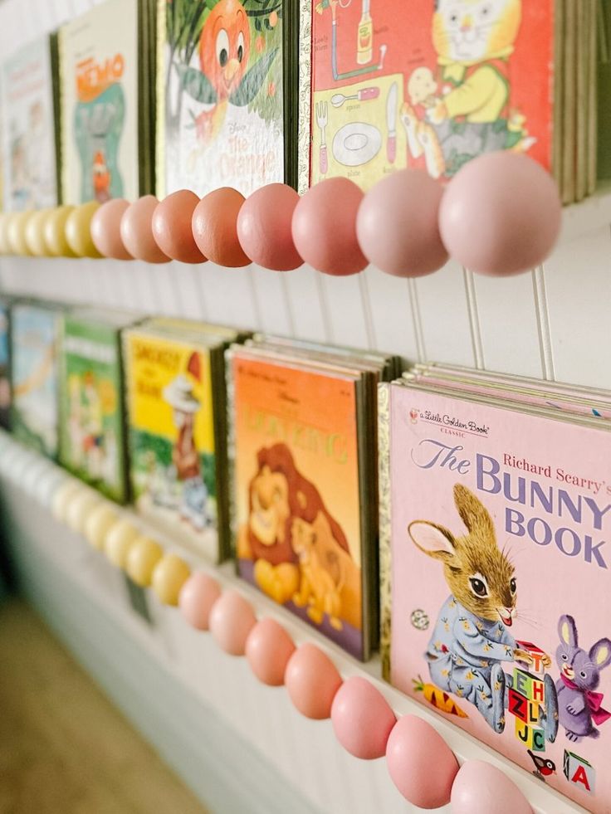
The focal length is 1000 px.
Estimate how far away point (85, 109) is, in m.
0.85
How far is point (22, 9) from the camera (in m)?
1.02
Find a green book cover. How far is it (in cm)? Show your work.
Position in the image: (93, 405)
Endpoints: (85, 317), (103, 493)
Apparent size = sqrt((103 - 85)^2 + (493 - 317)^2) = 177 px
Real size ≈ 18.4 cm
Depth = focal length * real size / apparent size = 1000 * 18.4 / 177 = 104.0 cm
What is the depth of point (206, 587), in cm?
83.4
